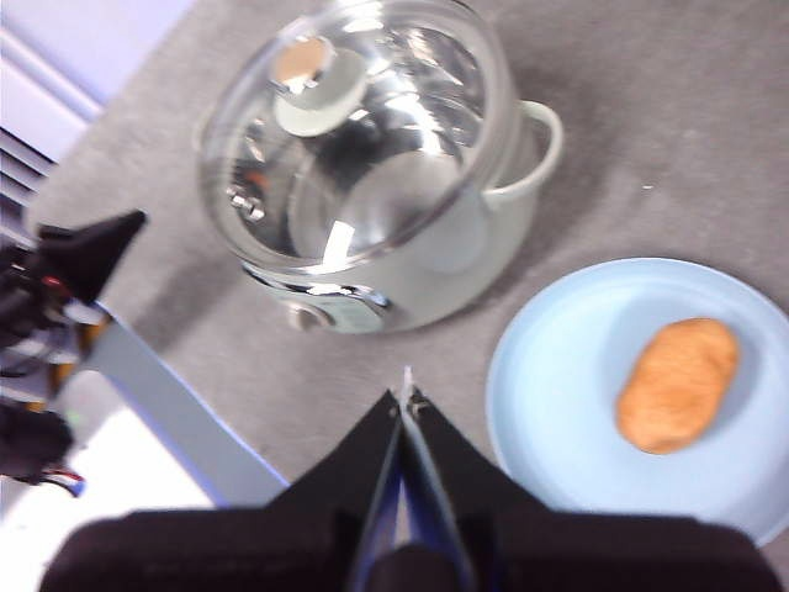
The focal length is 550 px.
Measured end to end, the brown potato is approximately 8.9 cm.
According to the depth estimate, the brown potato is 32.5 cm from the camera.
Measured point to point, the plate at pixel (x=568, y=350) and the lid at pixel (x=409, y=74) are 25.8 cm apart.
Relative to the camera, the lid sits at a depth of 46.3 cm.
